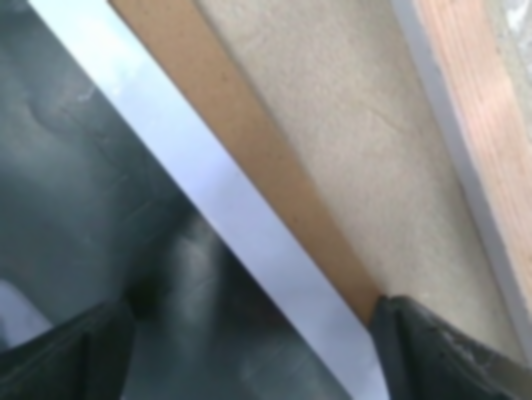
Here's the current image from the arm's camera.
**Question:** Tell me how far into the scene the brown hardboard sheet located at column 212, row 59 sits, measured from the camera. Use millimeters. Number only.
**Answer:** 137

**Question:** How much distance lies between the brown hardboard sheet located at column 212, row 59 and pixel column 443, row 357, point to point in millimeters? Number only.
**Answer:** 90

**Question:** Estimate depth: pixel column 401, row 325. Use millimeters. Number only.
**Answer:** 132

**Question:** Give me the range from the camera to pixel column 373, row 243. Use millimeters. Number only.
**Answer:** 148

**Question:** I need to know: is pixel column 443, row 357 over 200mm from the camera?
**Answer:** No

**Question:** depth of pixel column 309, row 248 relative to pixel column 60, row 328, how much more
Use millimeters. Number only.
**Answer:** 31

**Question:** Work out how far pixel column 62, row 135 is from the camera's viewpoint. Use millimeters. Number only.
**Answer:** 144

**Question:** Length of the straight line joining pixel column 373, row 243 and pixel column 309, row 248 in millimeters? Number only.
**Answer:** 18

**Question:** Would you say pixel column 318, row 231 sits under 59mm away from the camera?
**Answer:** No

